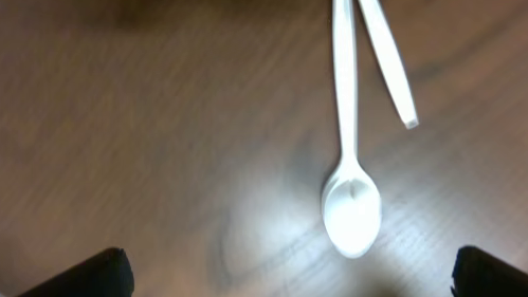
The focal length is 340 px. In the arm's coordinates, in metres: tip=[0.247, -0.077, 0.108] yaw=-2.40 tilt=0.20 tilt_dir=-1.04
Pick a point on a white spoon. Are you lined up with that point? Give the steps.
White spoon: at (350, 197)
Spot straight below the gripper: (278, 160)
Offset right in the image: about 0.047 m
Offset up in the image: about -0.024 m
Image right, in the arm's axes = (cos(yaw), sin(yaw)) = (cos(-2.40), sin(-2.40)) = (-0.737, -0.675)
Image up, in the arm's axes = (-sin(yaw), cos(yaw)) = (0.675, -0.737)
Move = offset right * image right + offset up * image up = 0.047 * (-0.737, -0.675) + (-0.024) * (0.675, -0.737) = (-0.051, -0.014) m
Target = tip + move = (0.247, -0.077) + (-0.051, -0.014) = (0.196, -0.091) m
Length of the move = sqrt((-0.051)^2 + (-0.014)^2) = 0.053 m
Lined up (within 0.02 m)? 0.053 >= 0.02, so no
